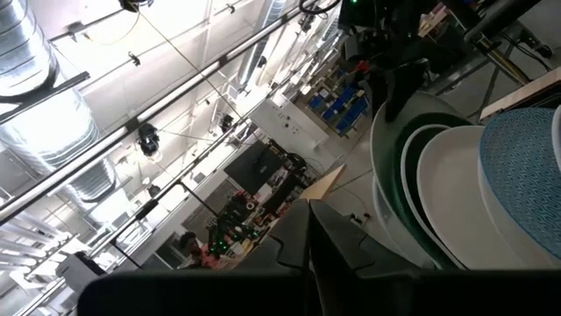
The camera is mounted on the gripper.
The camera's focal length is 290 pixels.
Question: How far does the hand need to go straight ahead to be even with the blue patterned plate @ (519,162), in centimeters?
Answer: 18.1 cm

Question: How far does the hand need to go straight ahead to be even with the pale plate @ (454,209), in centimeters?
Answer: 21.0 cm

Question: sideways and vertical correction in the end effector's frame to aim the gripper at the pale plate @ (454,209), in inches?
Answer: right 7.9 in, then down 4.7 in

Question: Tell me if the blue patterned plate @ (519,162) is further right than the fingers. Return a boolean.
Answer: true

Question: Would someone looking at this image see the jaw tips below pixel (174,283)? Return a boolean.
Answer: false

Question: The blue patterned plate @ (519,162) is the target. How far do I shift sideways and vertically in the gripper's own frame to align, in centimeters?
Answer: right 23.7 cm, then down 4.7 cm

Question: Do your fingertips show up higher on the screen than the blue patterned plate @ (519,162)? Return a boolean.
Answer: false

